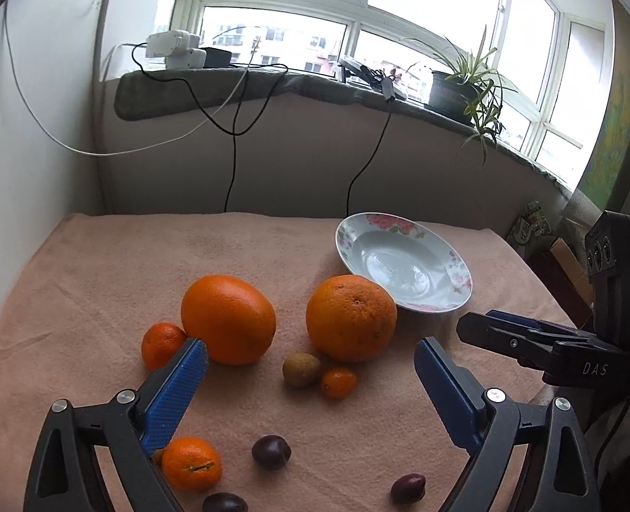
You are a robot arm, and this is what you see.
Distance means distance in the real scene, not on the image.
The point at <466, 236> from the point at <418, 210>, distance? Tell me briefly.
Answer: Just about 7.0 inches.
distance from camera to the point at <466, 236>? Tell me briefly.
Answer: The point at <466, 236> sits about 18.4 inches away.
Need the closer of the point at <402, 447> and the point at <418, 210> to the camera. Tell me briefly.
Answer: It's the point at <402, 447>.
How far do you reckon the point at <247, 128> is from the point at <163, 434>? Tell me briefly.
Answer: Straight line: 17.6 inches.
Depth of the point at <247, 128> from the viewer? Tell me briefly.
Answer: The depth is 16.2 inches.
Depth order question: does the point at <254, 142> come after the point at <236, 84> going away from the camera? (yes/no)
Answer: Yes.
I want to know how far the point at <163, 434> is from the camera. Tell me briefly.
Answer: It's 2.4 inches away.
